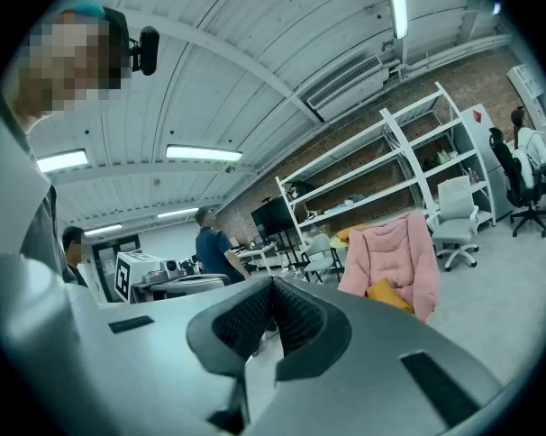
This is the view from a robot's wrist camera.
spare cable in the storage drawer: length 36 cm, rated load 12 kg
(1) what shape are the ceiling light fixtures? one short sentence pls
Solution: They are long, narrow rectangles.
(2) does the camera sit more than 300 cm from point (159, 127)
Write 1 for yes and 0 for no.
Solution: 0
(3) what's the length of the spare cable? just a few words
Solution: 36 cm
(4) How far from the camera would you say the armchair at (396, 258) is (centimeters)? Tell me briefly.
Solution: The camera is 81 cm from the armchair at (396, 258).
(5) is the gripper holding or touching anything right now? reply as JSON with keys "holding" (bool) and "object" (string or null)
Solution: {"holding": false, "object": null}
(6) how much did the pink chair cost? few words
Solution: Can't tell from a photo.
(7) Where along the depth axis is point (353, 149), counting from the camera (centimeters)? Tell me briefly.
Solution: 203 cm.
